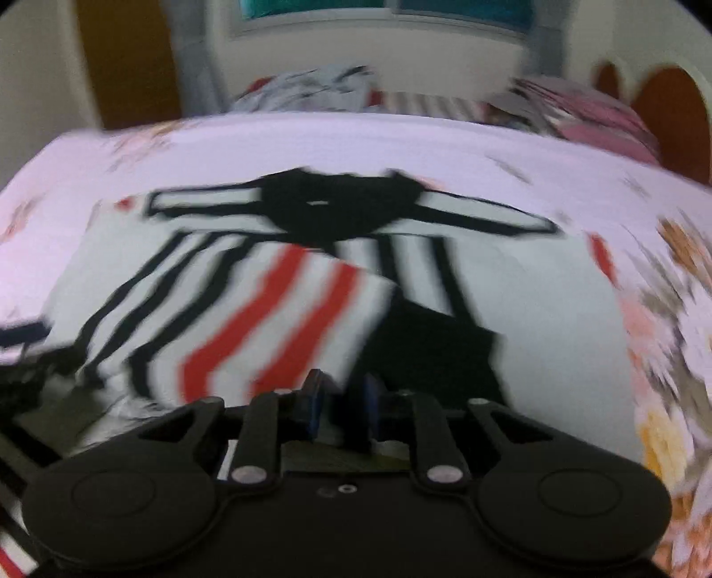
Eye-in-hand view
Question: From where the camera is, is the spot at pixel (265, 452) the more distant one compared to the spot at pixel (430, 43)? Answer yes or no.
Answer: no

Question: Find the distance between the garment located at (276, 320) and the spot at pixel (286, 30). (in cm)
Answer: 179.8 centimetres

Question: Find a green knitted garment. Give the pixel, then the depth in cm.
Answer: I can't answer that: there isn't a green knitted garment in the photo.

